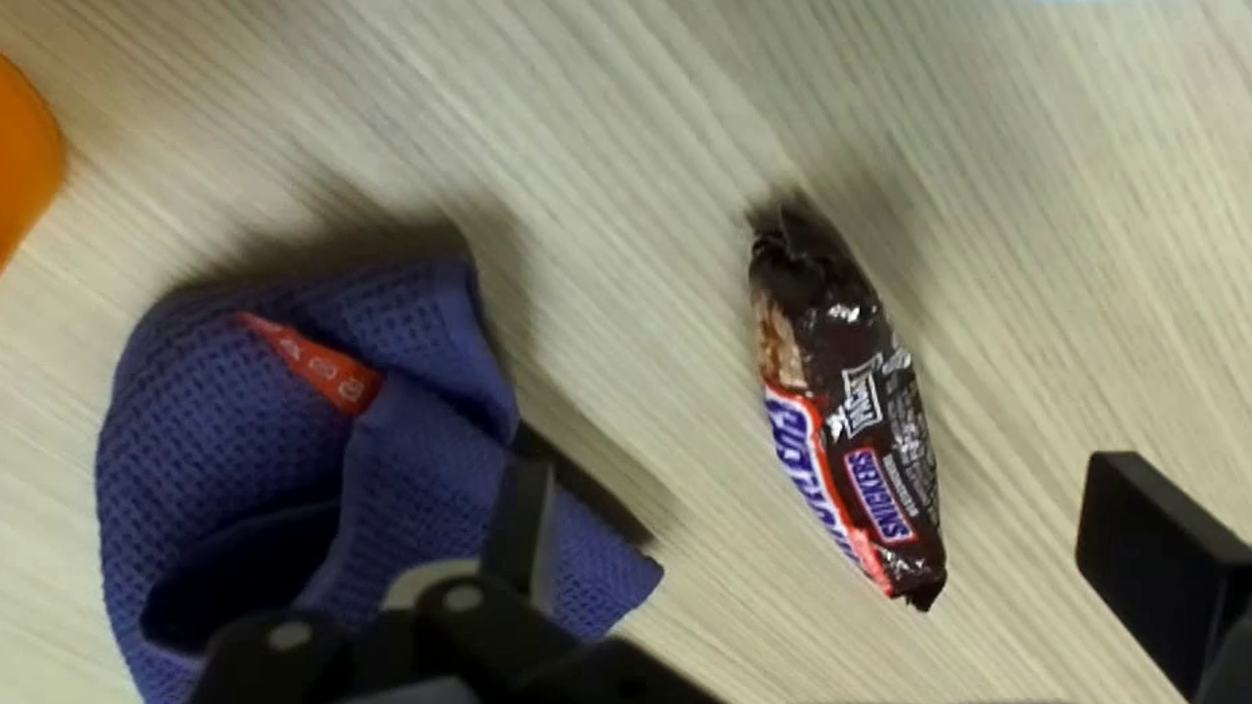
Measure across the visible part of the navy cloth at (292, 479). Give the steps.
Actual size ≈ 11.6 cm
Endpoints: (100, 542), (516, 407)
Apparent size = √((516 − 100)² + (542 − 407)²) = 437 px
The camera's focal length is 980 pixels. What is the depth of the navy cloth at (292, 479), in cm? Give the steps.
Depth = focal length × actual size / apparent size = 980 × 11.6 / 437 = 26.0 cm
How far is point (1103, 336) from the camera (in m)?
0.251
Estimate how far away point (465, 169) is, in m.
0.235
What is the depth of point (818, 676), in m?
0.371
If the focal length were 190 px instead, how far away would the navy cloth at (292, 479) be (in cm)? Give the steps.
Depth = focal length × actual size / apparent size = 190 × 11.6 / 437 = 5.0 cm
